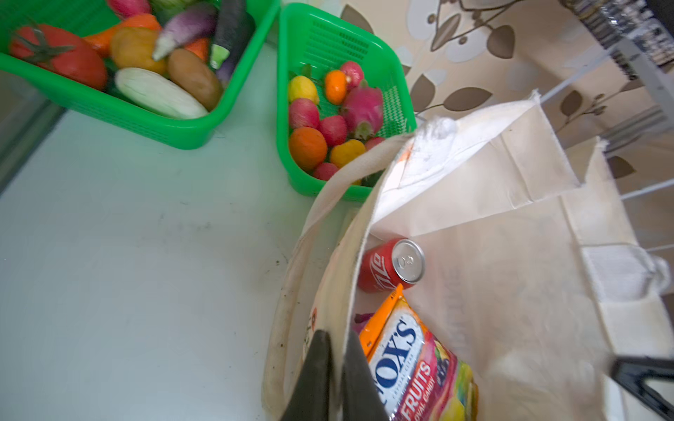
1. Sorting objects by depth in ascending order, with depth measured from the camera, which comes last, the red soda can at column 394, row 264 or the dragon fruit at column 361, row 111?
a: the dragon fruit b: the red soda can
a
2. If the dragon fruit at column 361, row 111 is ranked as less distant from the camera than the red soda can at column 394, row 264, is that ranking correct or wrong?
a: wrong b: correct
a
